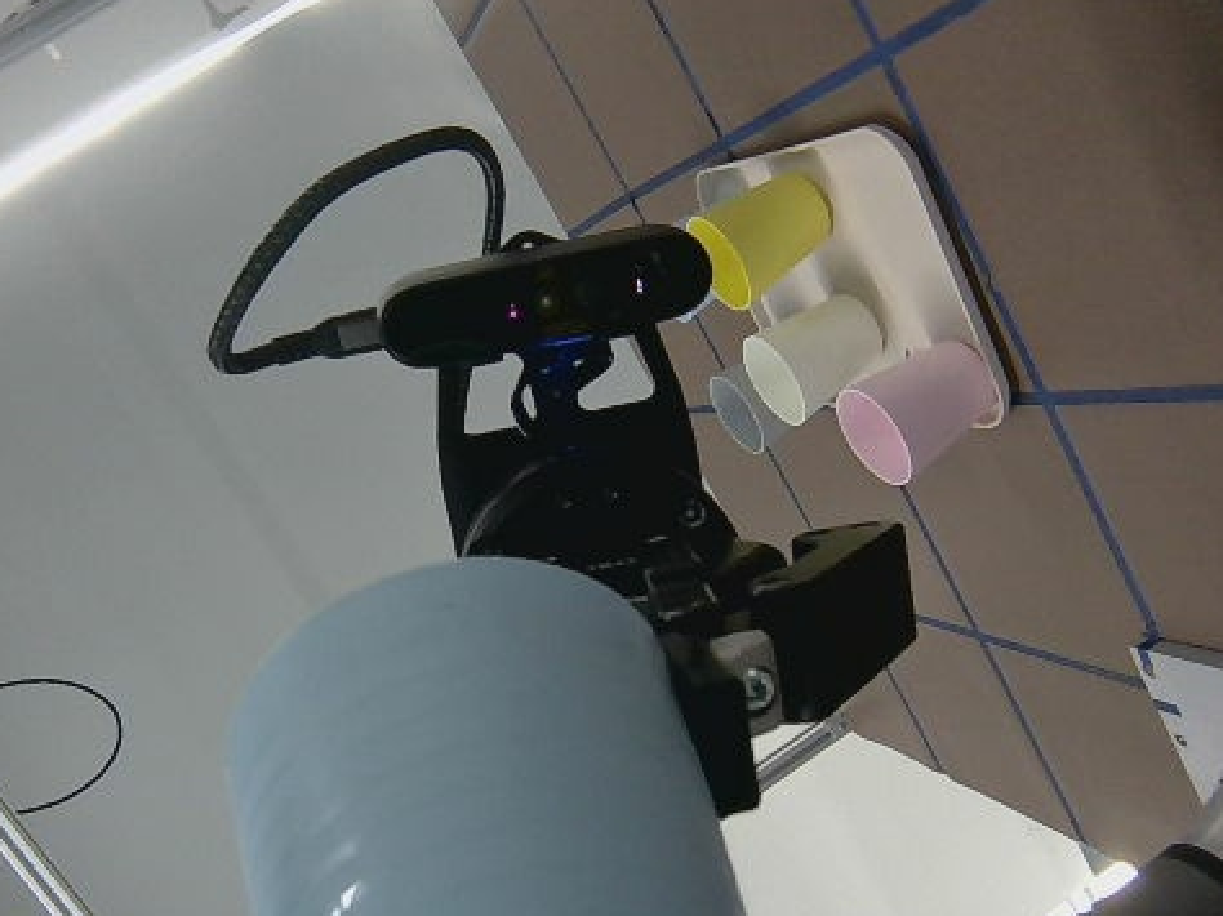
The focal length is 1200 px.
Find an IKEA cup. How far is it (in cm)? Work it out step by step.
Location: (909, 411)
Endpoints: (853, 448), (991, 378)
Size in the image = √((991 − 853)² + (448 − 378)²) = 155 px
Physical size ≈ 10.1 cm
Distance from the camera = focal length × physical size ÷ size in the image = 1200 × 10.1 ÷ 155 = 78.2 cm
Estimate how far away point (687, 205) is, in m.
1.072
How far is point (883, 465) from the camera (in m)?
0.841
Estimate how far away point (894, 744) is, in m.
1.448
